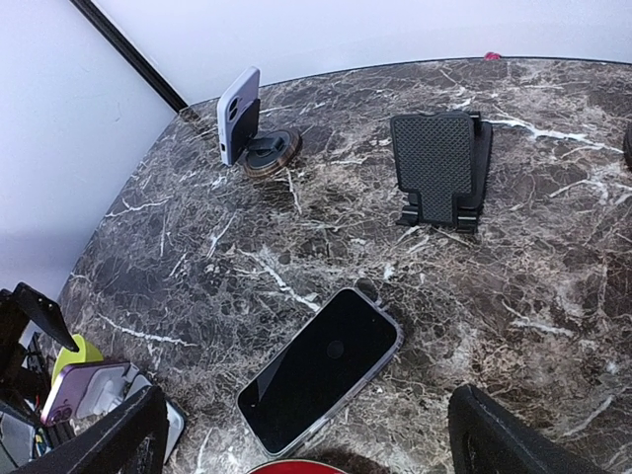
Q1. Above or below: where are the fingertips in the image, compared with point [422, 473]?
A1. Above

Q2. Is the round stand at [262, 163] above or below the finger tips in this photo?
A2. Above

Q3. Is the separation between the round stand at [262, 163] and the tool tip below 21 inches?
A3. Yes

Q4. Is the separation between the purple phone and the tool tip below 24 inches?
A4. Yes

